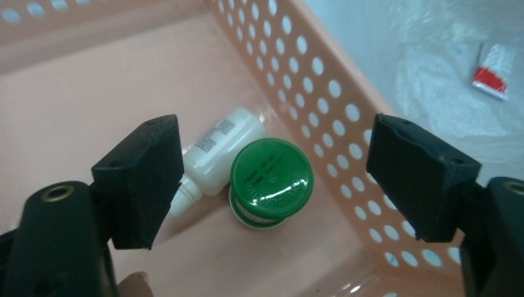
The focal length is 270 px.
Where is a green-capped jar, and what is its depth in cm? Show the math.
Pixel: (270, 183)
Endpoints: (230, 180), (313, 186)
Apparent size = √((313 - 230)² + (186 - 180)²) = 83 px
Real size ≈ 3.9 cm
Distance = focal length · real size / apparent size = 270 · 3.9 / 83 = 12.7 cm
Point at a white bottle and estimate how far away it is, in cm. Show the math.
Pixel: (218, 150)
Endpoints: (191, 146), (227, 183)
Apparent size = √((227 - 191)² + (183 - 146)²) = 52 px
Real size ≈ 3.1 cm
Distance = focal length · real size / apparent size = 270 · 3.1 / 52 = 16.1 cm
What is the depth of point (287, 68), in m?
0.163
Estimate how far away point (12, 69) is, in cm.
19.0
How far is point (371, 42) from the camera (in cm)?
23.9
